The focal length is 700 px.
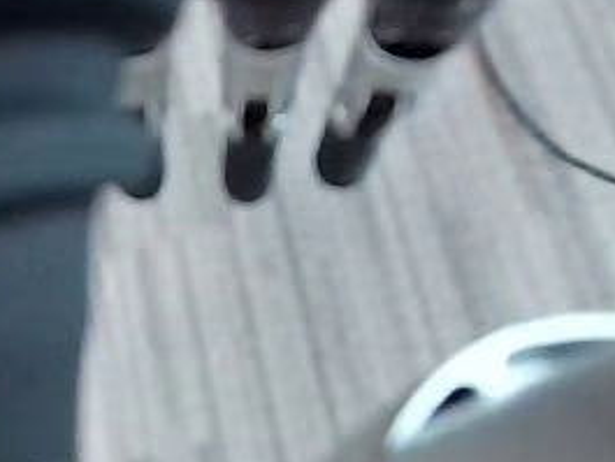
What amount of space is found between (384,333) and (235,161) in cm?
46.4

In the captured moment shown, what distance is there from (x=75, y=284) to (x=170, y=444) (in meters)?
0.600

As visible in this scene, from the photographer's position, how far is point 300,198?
0.708m

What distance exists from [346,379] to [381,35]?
0.521m

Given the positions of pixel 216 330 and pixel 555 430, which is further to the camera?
pixel 216 330

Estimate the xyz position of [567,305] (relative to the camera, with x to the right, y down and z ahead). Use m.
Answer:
(0.198, 0.062, 0.609)

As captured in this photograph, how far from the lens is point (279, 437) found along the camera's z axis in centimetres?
60.8

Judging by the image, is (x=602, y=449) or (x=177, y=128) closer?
(x=602, y=449)

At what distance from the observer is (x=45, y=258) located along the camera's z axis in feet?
0.209

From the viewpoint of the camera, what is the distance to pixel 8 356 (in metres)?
0.063

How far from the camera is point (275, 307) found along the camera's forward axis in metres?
0.664

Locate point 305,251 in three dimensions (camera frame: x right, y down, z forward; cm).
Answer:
(-0.3, 2.0, 68.2)

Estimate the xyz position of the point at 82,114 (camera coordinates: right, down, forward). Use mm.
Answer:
(-18, -10, 57)

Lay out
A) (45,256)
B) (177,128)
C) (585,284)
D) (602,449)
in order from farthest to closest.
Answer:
1. (177,128)
2. (585,284)
3. (602,449)
4. (45,256)

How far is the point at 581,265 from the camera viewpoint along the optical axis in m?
0.621

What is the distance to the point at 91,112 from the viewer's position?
0.057 m

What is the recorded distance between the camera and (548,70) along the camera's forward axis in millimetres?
705

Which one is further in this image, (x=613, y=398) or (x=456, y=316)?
(x=456, y=316)

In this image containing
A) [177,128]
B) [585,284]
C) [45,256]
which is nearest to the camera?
[45,256]

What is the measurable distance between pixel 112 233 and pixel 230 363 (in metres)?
0.212

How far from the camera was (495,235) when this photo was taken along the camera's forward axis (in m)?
0.648

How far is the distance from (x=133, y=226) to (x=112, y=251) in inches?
1.40

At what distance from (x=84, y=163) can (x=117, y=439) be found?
0.637 metres
